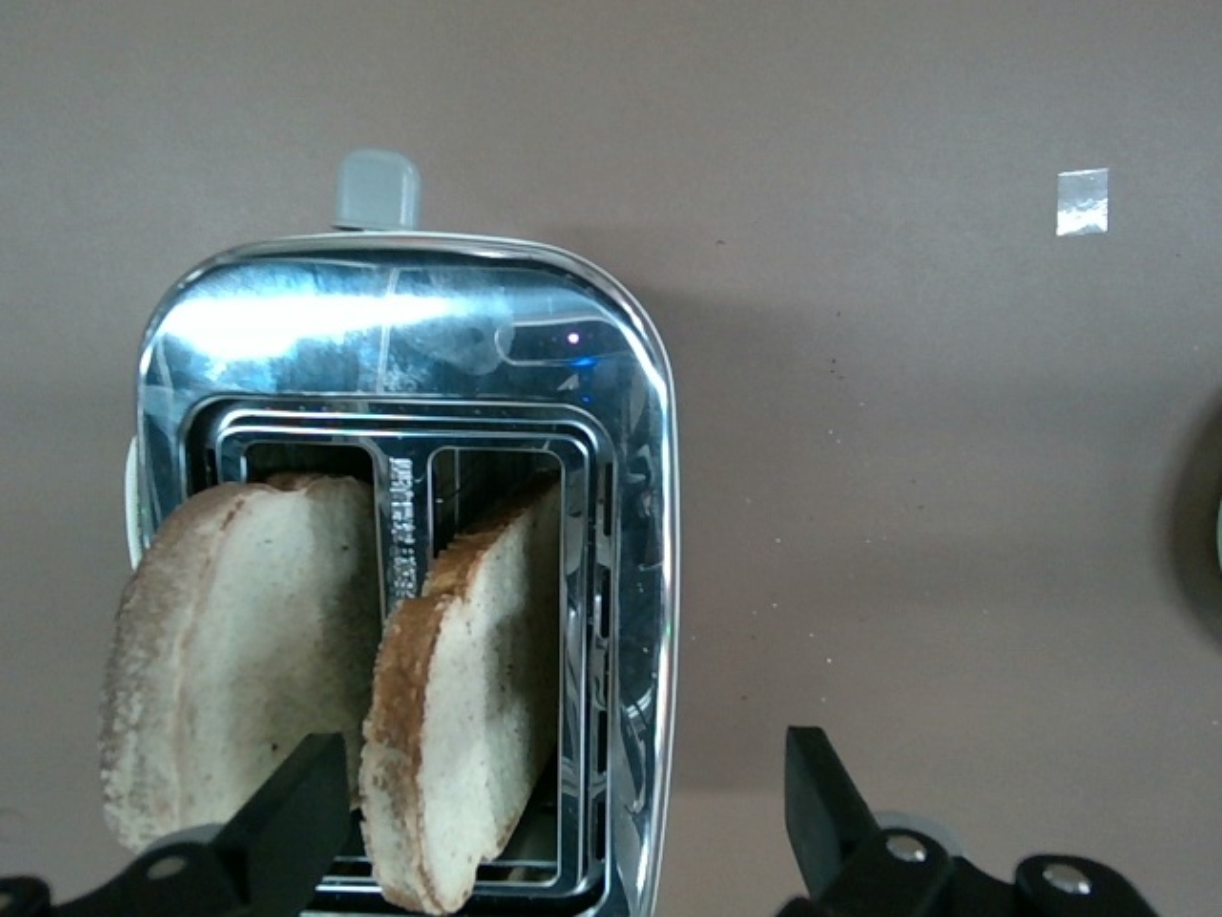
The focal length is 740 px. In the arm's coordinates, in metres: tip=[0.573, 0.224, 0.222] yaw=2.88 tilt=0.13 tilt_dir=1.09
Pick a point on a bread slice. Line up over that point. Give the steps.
Bread slice: at (461, 726)
Where the gripper would land: (585, 647)
Error right in the picture: about -0.030 m
Error up in the picture: about -0.011 m
Picture right, in the arm's axes = (cos(yaw), sin(yaw)) = (cos(2.88), sin(2.88)) = (-0.966, 0.259)
Picture up, in the arm's axes = (-sin(yaw), cos(yaw)) = (-0.259, -0.966)
Move = error right * picture right + error up * picture up = -0.030 * (-0.966, 0.259) + (-0.011) * (-0.259, -0.966) = (0.032, 0.003) m
New position = tip + move = (0.573, 0.224) + (0.032, 0.003) = (0.605, 0.227) m
Length of the move = sqrt(0.032^2 + 0.003^2) = 0.032 m
Lined up before moving (within 0.02 m)? 0.032 >= 0.02, so no
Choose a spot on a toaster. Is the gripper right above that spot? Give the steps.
Toaster: at (440, 367)
Where the gripper would land: (585, 647)
Error right in the picture: about -0.035 m
Error up in the picture: about 0.081 m
Picture right, in the arm's axes = (cos(yaw), sin(yaw)) = (cos(2.88), sin(2.88)) = (-0.966, 0.259)
Picture up, in the arm's axes = (-sin(yaw), cos(yaw)) = (-0.259, -0.966)
Move = error right * picture right + error up * picture up = -0.035 * (-0.966, 0.259) + 0.081 * (-0.259, -0.966) = (0.013, -0.087) m
New position = tip + move = (0.573, 0.224) + (0.013, -0.087) = (0.586, 0.137) m
Length of the move = sqrt(0.013^2 + (-0.087)^2) = 0.088 m
Lined up (within 0.02 m)? 0.088 >= 0.02, so no
